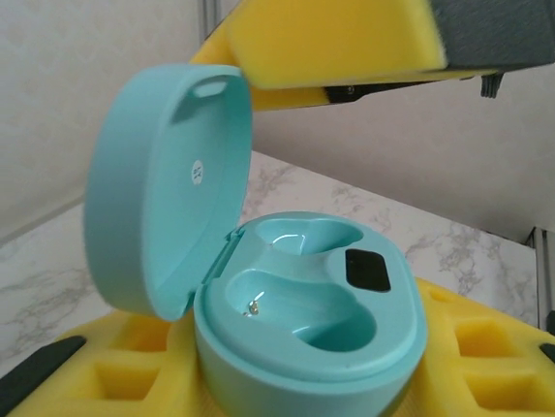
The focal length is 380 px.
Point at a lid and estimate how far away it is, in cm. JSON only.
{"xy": [134, 252], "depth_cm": 4.6}
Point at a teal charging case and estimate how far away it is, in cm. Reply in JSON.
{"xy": [304, 300], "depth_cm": 6.4}
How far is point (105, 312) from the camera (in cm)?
45.5
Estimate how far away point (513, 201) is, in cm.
69.6
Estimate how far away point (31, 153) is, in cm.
56.1
